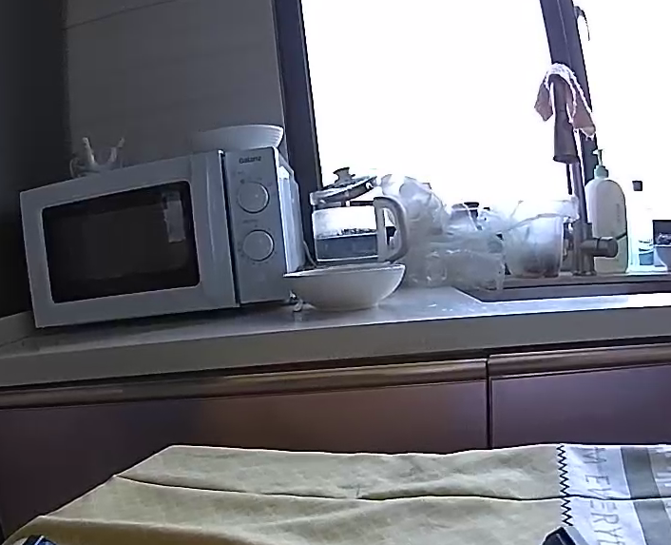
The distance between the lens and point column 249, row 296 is 0.89 m.
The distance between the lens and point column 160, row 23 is 1.23 m.
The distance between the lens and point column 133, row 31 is 1.23 m.
